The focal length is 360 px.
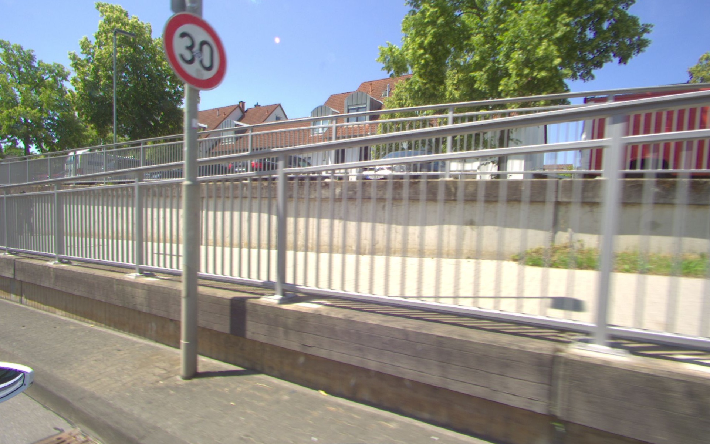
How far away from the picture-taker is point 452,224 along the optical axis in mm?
6358

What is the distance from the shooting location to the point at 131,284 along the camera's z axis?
4371 mm

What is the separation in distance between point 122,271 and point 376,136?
14.1ft

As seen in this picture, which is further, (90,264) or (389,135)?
(90,264)

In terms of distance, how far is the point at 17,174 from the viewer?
1719cm

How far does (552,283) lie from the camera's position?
4.31m

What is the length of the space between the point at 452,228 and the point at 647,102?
4.54m

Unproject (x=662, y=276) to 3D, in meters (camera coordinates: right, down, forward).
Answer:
(3.87, 0.59, 4.58)

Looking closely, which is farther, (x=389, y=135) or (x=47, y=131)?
(x=47, y=131)

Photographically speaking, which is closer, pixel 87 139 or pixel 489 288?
pixel 489 288

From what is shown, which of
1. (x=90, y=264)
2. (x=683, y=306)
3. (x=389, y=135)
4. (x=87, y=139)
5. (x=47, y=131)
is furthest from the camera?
(x=87, y=139)

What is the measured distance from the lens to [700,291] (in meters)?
3.85

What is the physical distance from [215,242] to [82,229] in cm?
313

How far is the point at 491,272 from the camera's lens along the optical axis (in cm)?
509

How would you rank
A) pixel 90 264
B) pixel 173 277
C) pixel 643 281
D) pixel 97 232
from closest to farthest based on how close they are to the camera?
pixel 643 281 → pixel 173 277 → pixel 97 232 → pixel 90 264

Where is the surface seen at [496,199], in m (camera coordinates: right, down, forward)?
(2.34, -0.47, 6.00)

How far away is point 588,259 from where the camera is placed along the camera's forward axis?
207 inches

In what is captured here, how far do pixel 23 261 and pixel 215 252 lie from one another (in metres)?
4.95

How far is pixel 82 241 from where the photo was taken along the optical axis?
5.43 metres

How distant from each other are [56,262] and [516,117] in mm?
6846

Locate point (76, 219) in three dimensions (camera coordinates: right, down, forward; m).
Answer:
(-4.29, -0.14, 5.59)

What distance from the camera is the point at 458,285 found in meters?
4.08

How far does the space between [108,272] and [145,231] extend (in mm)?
935
